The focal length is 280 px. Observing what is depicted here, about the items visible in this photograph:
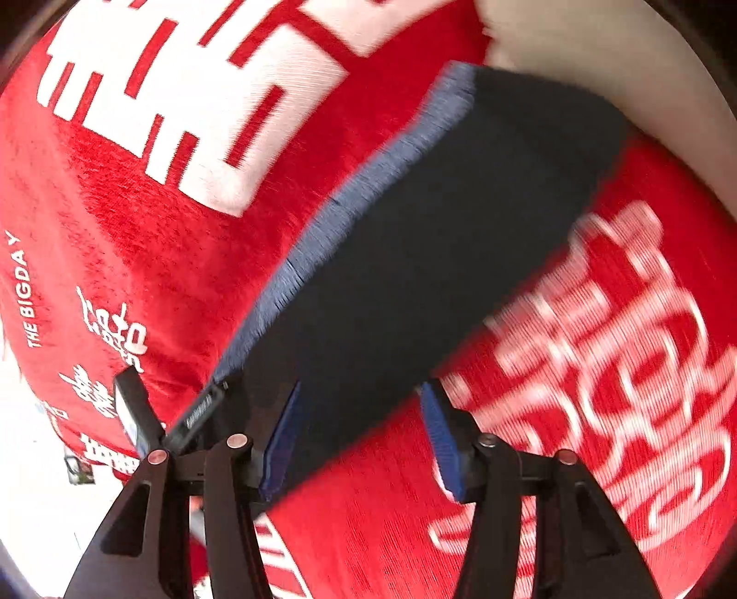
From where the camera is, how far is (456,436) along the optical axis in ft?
0.256

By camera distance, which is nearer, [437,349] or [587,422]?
[587,422]

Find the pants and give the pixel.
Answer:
(438,240)

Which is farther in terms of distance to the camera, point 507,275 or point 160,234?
point 160,234

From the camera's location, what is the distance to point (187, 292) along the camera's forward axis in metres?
0.274

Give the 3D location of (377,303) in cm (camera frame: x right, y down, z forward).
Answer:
(0.8, -0.6, 16.6)

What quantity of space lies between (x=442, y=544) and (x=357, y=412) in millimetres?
104

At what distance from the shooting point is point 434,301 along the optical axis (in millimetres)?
148

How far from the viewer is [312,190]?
9.22 inches

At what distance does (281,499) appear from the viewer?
8.70 inches

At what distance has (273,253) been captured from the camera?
0.277 m

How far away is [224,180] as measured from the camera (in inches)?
7.70

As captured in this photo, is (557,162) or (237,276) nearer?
(557,162)

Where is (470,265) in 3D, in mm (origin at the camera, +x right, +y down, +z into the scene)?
(54, -25, 137)

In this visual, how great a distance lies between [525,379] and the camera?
4.73 inches

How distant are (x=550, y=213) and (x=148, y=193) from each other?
293 millimetres

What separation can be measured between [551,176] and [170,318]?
1.289 feet

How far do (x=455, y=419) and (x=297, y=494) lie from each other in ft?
0.636
